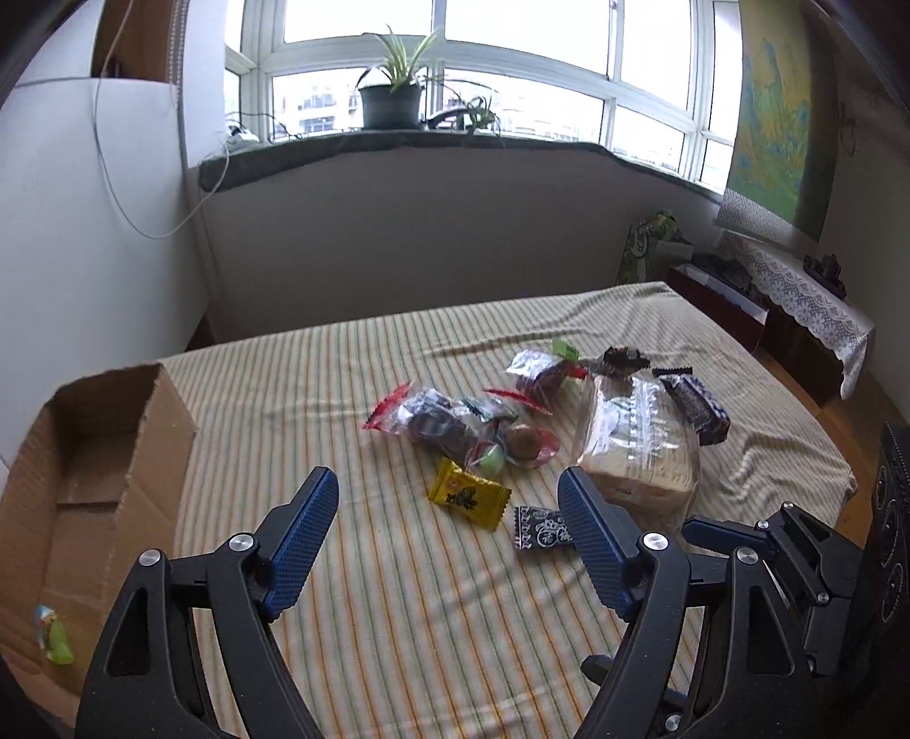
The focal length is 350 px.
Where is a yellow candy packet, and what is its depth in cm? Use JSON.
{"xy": [468, 495], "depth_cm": 19.5}
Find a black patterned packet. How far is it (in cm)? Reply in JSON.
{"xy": [541, 527], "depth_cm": 18.1}
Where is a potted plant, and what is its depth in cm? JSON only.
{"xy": [393, 86], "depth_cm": 54.0}
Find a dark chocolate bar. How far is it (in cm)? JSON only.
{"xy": [697, 407], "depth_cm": 19.6}
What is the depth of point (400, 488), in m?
0.211
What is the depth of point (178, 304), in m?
0.502
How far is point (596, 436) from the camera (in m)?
0.203
